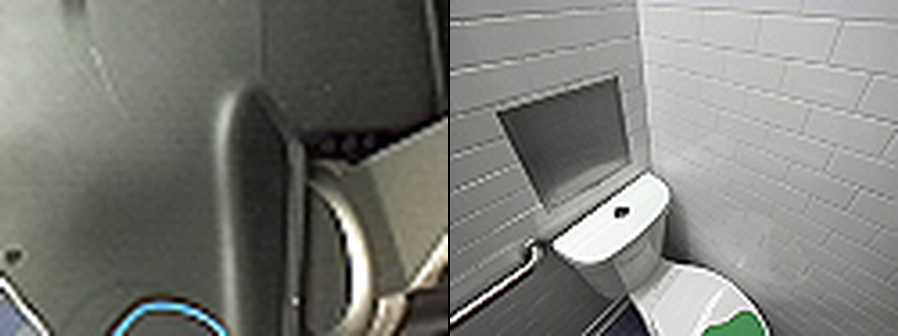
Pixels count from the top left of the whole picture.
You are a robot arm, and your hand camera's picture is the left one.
**Question:** Give the depth of the point at 114,23 relative to the camera. (in cm) No need to be exact.
**Answer:** Looking through the camera, the point at 114,23 is about 30 cm away.

**Question:** At what distance from the camera does the point at 221,13 appear? (in cm) No need to be exact.
**Answer:** The point at 221,13 sits 33 cm from the camera.

**Question:** Quick one: depth of the point at 253,328? (in cm) No need to be exact.
**Answer:** The camera depth at the point at 253,328 is 34 cm.

**Question:** Judging by depth only, is the point at 386,7 nearer to the viewer than the point at 130,66?
**Answer:** No.

**Question:** I'd like the distance from the camera to the point at 210,178. (in cm) No need to be exact.
**Answer:** The distance between the lens and the point at 210,178 is 33 cm.

